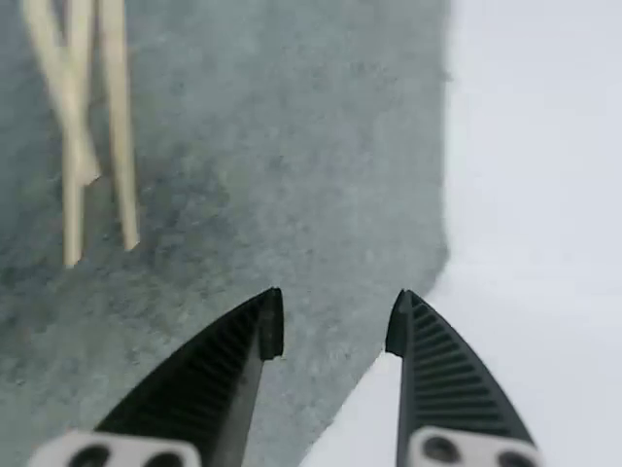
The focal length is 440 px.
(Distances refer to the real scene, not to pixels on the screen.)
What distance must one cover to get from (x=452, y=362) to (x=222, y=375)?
51 mm

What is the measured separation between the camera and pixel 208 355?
102 mm

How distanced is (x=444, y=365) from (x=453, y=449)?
26mm

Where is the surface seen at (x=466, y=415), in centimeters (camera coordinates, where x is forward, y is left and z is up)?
(8.5, -3.1, -3.6)

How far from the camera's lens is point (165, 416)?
0.275 feet

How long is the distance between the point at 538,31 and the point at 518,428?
0.383 meters

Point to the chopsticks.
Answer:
(73, 147)

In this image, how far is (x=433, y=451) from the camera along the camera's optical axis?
0.076 metres

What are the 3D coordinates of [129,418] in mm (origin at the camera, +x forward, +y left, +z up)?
(82, 33, -35)

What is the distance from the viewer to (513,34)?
0.379 meters

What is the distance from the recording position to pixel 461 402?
0.088 m

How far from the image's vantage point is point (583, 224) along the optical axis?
40.0 cm

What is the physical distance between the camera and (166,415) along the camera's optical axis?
0.084 m

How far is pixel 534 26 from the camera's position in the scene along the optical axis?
36.9cm
